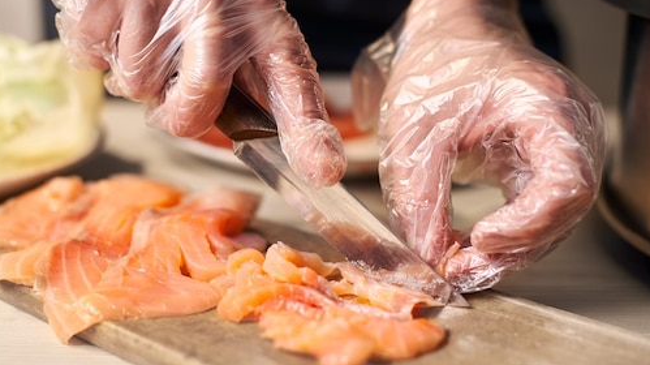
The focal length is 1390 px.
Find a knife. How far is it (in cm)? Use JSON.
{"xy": [327, 205], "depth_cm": 72.2}
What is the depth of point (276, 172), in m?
0.725
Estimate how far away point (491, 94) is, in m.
0.721
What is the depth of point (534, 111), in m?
0.696
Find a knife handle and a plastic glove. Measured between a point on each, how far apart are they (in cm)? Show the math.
Knife handle: pixel (245, 117), depth ≈ 72.2 cm
Plastic glove: pixel (478, 136), depth ≈ 72.1 cm
Offset in the image plane ≈ 12.1 cm
Depth offset = 72.2 − 72.1 = 0.1 cm
Total distance = √(offset in the image plane² + depth offset²) = √(12.1² + 0.1²) = 12.1 cm
